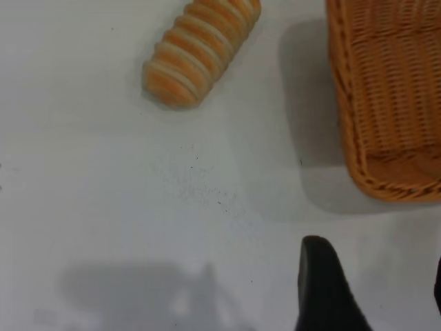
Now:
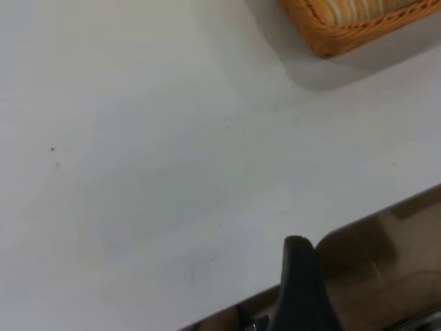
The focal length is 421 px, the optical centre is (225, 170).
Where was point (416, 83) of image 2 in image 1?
[430, 219]
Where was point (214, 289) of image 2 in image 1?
out of view
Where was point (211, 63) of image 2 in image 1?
[223, 118]
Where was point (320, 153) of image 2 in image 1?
hidden
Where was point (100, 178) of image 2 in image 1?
[49, 222]
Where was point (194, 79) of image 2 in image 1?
[198, 131]
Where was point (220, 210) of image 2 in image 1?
[181, 306]
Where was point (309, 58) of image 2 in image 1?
[331, 151]
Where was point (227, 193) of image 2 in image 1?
[195, 287]
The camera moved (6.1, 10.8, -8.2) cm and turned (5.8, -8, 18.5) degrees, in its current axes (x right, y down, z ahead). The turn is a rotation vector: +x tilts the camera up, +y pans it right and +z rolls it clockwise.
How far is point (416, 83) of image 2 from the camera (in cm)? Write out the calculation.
Same point in image 1: (430, 219)
Lens distortion: small
With the camera's turn undone = (430, 219) rotated by (-5.8, 8, -18.5) degrees = (523, 184)
Disparity in x = 523 - 416 = 107 px
Pixels from centre = 523 - 225 = 298 px
Depth = (focal length · move right - pixels from centre · move ahead) / disparity = (421 · 6.1 - 298 · (-8.2)) / 107 = (2568.1 - (-2443.6)) / 107 = 5011.7 / 107 = 46.8 cm
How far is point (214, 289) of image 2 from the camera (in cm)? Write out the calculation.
Same point in image 1: out of view, so can't triangulate
Depth ≈ 40.1 cm
